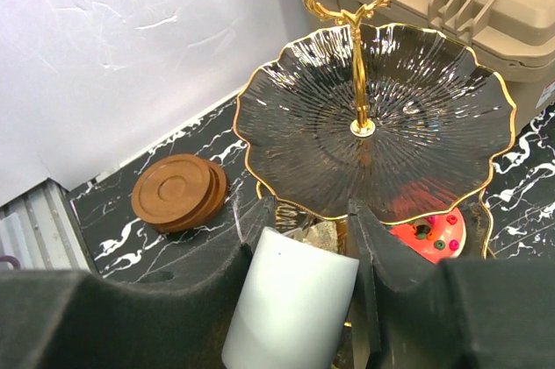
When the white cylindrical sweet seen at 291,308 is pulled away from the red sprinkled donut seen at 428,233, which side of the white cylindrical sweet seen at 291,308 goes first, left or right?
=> left
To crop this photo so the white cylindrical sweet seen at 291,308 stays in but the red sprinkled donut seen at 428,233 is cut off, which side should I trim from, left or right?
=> right
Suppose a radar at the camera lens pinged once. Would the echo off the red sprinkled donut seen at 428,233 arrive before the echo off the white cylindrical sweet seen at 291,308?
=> no
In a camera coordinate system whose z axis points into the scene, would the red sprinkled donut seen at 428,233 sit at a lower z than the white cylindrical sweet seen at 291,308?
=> no
